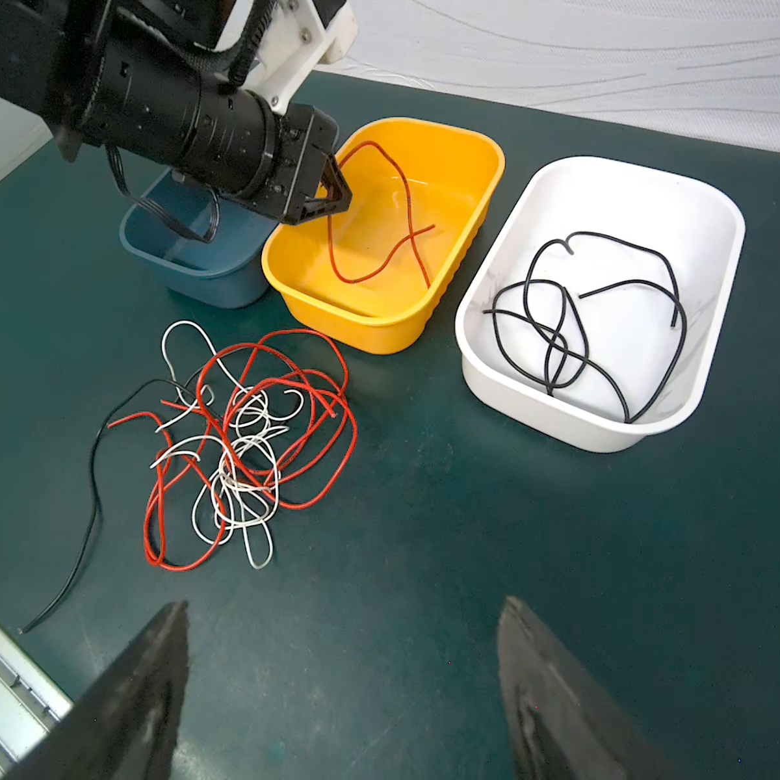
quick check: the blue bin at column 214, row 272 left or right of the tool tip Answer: Left
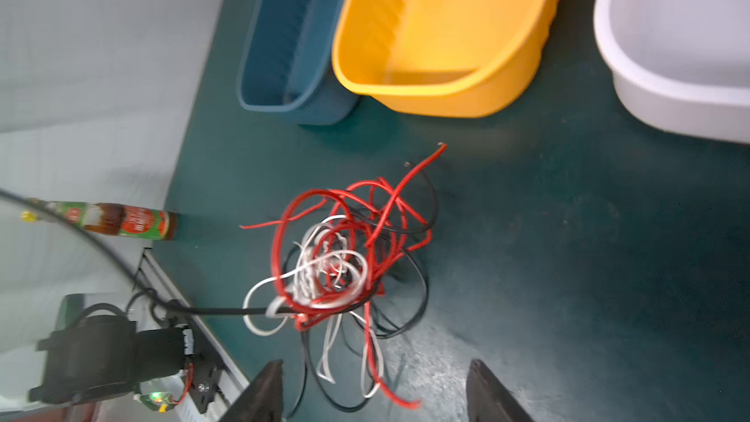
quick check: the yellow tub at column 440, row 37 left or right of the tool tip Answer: Right
